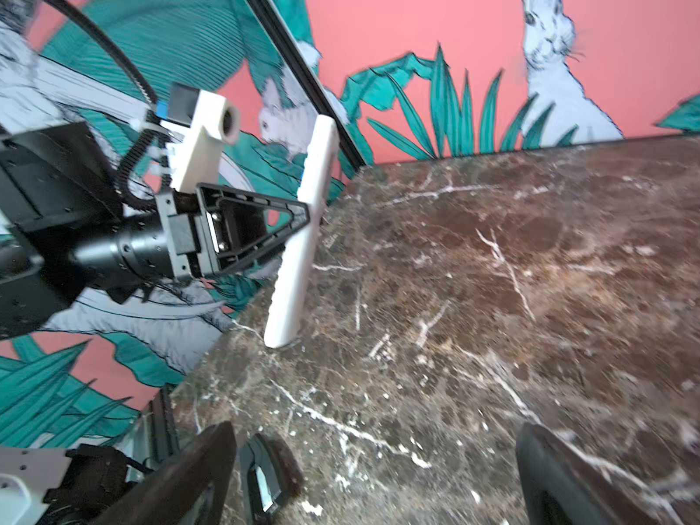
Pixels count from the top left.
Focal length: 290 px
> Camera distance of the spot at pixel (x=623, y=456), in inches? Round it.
8 inches
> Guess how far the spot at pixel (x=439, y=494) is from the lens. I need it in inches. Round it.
10 inches
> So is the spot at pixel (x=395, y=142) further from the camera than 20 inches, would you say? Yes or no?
yes
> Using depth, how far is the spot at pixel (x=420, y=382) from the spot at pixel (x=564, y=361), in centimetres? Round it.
15 centimetres
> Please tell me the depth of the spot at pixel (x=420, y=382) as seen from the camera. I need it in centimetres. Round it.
33 centimetres
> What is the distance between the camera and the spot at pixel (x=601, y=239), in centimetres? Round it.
31 centimetres
